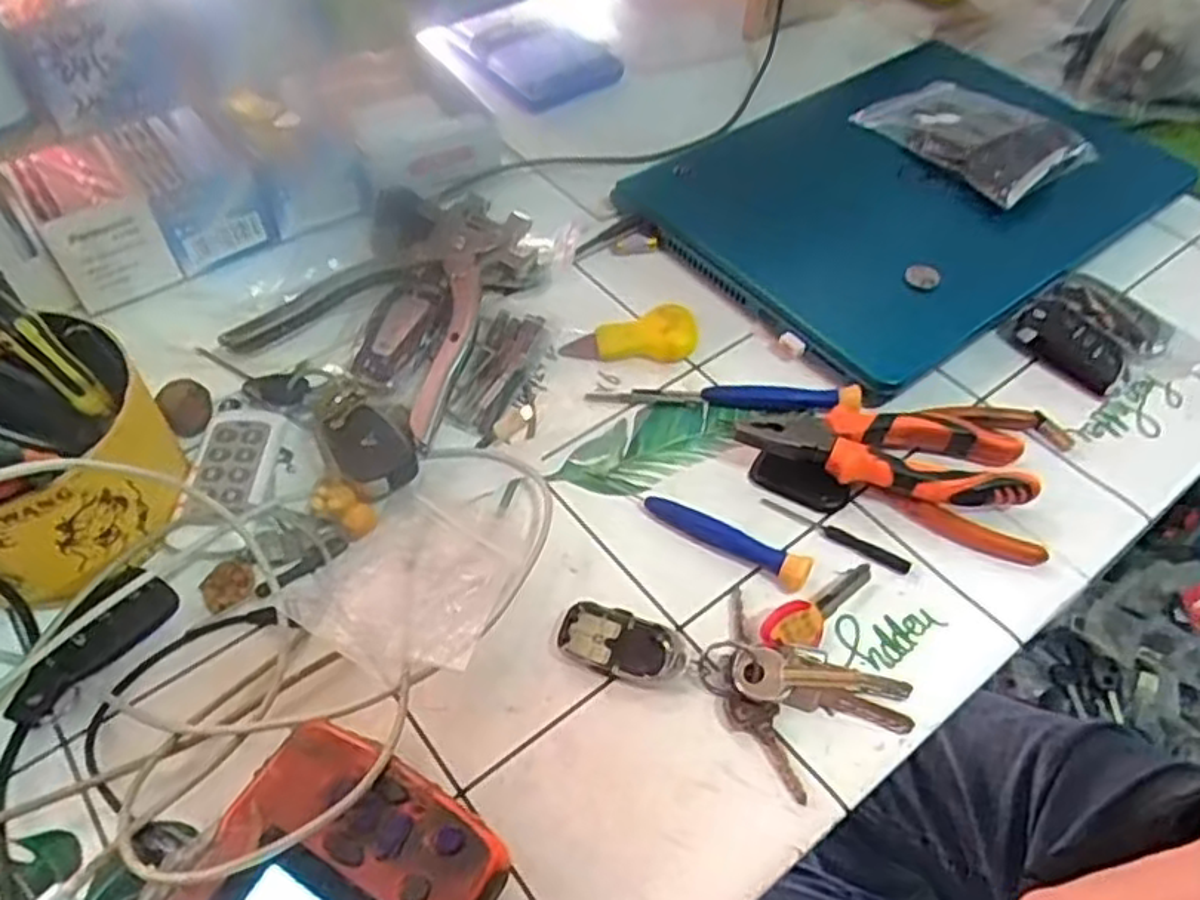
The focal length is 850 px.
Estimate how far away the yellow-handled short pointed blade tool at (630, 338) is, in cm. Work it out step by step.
Opposite edges: (561, 347), (697, 347)
True size parallel to the image plane ≈ 8.0 cm
Apparent size = 697 - 561 = 136 px
Depth = focal length * true size / apparent size = 850 * 8.0 / 136 = 50.0 cm
